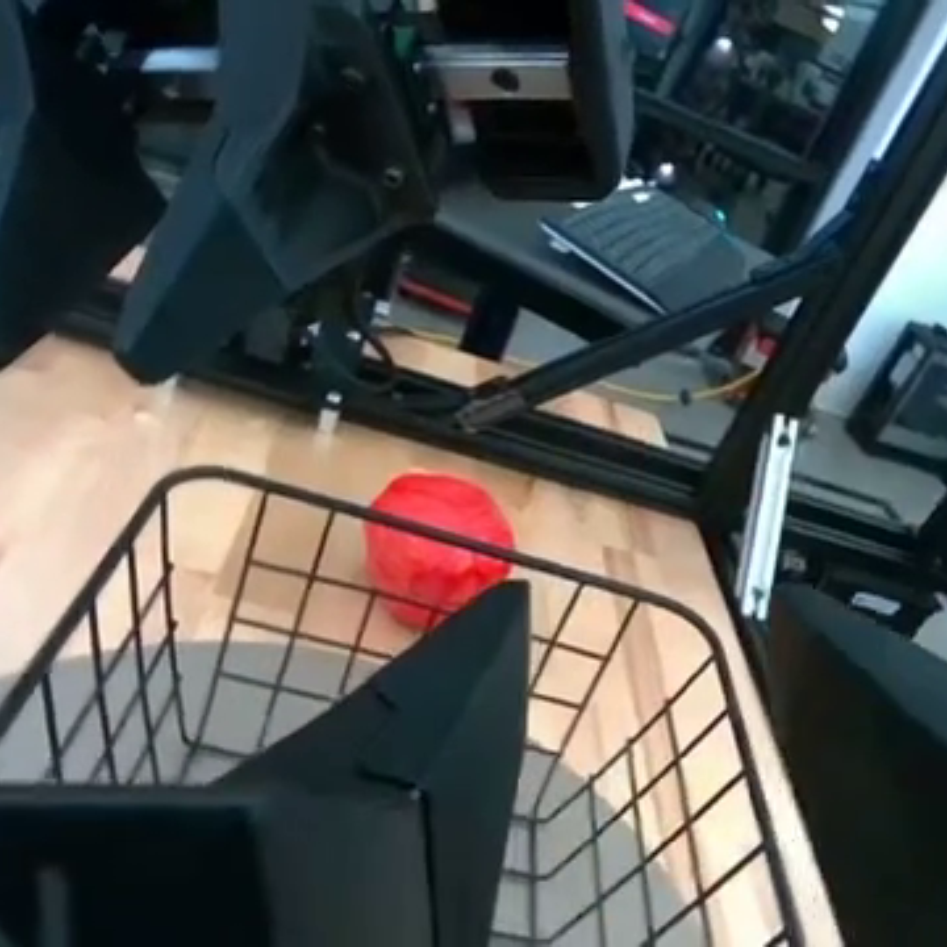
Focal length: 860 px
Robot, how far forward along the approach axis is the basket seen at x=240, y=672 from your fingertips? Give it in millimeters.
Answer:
roughly 252 mm
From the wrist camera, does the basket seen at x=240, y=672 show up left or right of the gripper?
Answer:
left
